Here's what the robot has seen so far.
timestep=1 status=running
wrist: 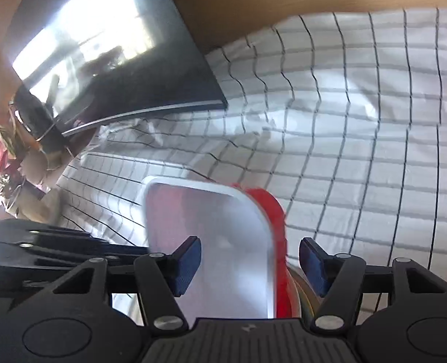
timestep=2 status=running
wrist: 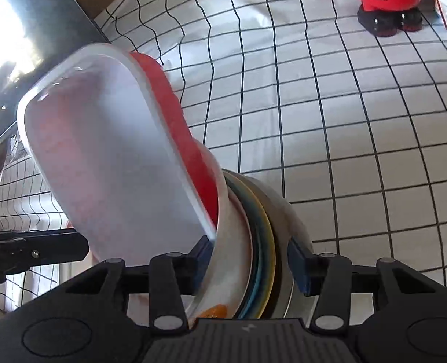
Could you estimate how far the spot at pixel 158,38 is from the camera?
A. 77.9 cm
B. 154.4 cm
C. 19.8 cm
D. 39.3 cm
D
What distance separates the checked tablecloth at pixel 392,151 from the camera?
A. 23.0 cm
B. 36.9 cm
A
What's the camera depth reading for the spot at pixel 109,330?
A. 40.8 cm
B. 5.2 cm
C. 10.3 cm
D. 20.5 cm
B
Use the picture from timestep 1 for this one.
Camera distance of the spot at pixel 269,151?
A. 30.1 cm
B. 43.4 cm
B
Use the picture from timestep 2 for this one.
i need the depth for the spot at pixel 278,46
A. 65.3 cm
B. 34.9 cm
B
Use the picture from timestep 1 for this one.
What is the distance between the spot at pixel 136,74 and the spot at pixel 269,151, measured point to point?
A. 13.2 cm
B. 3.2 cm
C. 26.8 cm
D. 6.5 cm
C
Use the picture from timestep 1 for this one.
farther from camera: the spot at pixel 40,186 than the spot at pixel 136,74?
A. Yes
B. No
A
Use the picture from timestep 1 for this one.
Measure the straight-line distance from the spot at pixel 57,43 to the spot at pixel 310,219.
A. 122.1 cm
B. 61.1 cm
B
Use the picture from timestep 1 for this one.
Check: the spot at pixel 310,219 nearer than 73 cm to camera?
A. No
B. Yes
B
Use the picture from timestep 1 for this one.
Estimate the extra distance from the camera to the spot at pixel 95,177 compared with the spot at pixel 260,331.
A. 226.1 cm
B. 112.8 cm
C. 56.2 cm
C
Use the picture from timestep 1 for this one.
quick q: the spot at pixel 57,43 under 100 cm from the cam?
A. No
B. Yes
B
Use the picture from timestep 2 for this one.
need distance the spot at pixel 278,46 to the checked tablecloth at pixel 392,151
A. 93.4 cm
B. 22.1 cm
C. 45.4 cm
B
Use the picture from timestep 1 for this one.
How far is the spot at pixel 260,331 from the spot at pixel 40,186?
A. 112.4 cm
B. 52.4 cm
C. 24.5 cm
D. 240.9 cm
A
